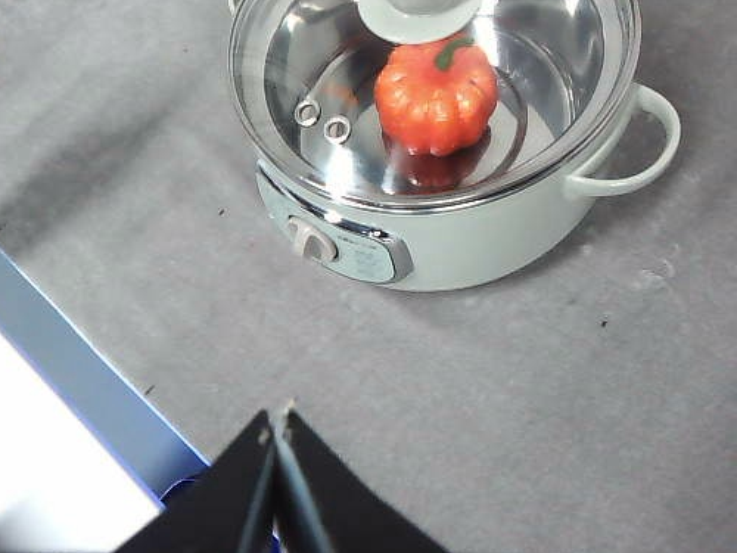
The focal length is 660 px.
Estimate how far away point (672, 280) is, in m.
0.45
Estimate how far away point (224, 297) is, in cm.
52.6
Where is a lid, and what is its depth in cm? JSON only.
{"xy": [326, 14], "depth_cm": 48.5}
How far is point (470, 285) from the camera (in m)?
0.45
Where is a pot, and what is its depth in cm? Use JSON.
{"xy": [385, 216], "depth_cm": 37.3}
